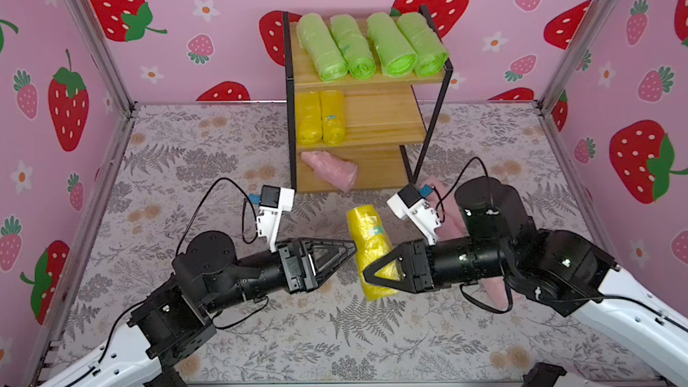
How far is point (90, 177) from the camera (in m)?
1.11
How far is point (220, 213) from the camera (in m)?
1.01
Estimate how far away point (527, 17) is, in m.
1.07
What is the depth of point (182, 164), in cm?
111.0
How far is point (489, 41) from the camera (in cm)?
112.1
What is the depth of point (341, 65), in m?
0.77
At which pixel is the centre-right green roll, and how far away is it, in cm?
(428, 54), 77.5 cm
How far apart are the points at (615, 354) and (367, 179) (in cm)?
57.9
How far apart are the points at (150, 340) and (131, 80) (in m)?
0.85
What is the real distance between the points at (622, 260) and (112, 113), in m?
1.31
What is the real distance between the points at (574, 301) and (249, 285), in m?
0.37
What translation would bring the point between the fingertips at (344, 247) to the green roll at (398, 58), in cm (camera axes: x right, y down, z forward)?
10.6, -29.9, 15.0
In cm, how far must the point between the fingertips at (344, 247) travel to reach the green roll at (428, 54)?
37.3
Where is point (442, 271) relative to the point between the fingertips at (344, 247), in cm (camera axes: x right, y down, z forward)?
12.2, 1.7, -6.3
